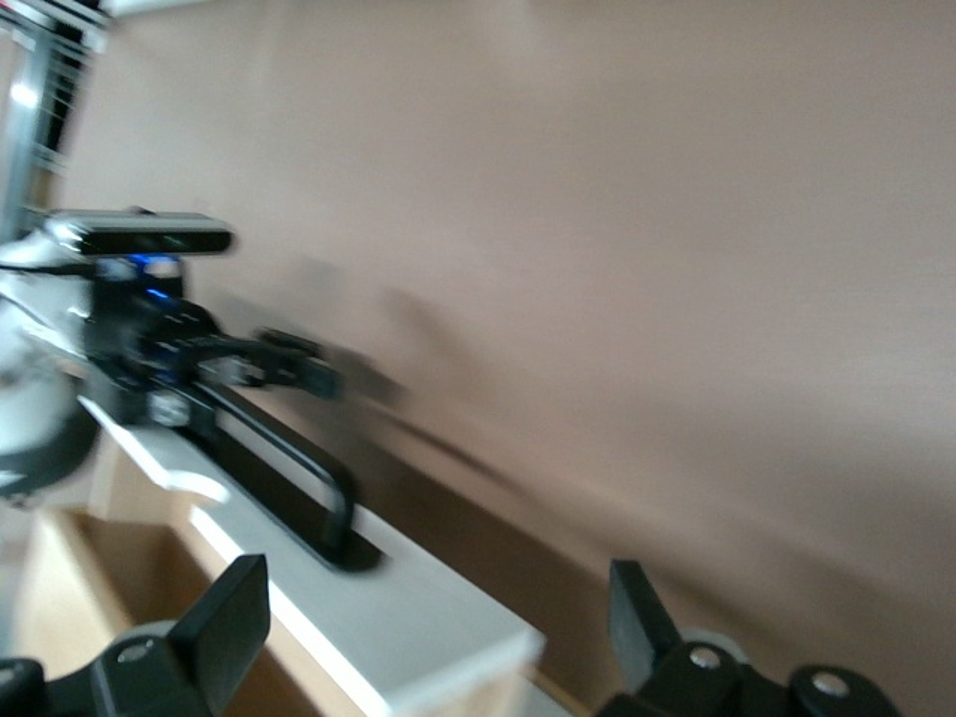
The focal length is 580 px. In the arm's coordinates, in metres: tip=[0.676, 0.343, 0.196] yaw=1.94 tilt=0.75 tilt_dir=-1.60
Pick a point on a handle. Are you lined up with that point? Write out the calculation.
Handle: pixel (287, 439)
Where the gripper would land if it went straight down: (691, 509)
Error right in the picture ≈ -0.137 m
Error up in the picture ≈ 0.040 m
Picture right, in the arm's axes = (cos(yaw), sin(yaw)) = (cos(1.94), sin(1.94)) = (-0.361, 0.933)
Picture up, in the arm's axes = (-sin(yaw), cos(yaw)) = (-0.933, -0.361)
Move = error right · picture right + error up · picture up = -0.137 · (-0.361, 0.933) + 0.040 · (-0.933, -0.361) = (0.012, -0.142) m
New position = tip + move = (0.676, 0.343) + (0.012, -0.142) = (0.688, 0.201) m
Length of the move = √(0.012² + (-0.142)²) = 0.143 m
Lined up (within 0.02 m)? 0.143 ≥ 0.02, so no
